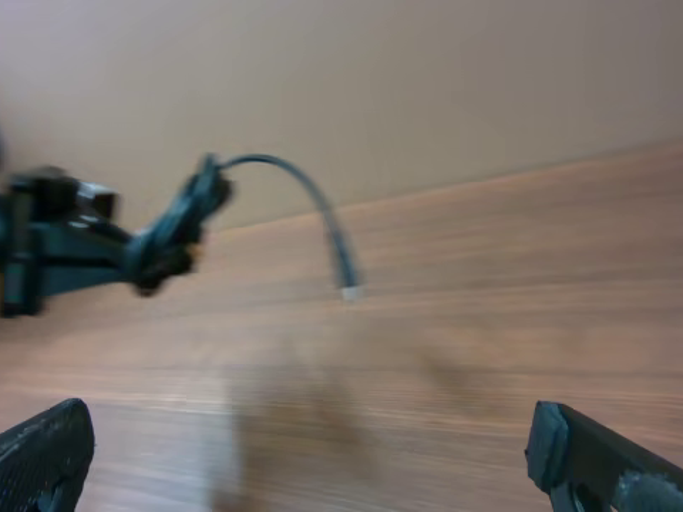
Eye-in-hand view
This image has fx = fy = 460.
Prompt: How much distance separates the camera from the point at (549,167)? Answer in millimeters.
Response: The depth is 562 millimeters.

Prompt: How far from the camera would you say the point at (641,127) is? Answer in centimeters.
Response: Somewhere near 52 centimeters.

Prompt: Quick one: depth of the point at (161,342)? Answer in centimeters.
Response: Roughly 54 centimeters from the viewpoint.

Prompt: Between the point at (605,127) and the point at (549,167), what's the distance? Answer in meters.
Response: Straight line: 0.07 meters.

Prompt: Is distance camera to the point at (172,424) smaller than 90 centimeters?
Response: Yes.

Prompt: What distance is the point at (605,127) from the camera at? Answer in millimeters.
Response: Estimated at 527 millimeters.

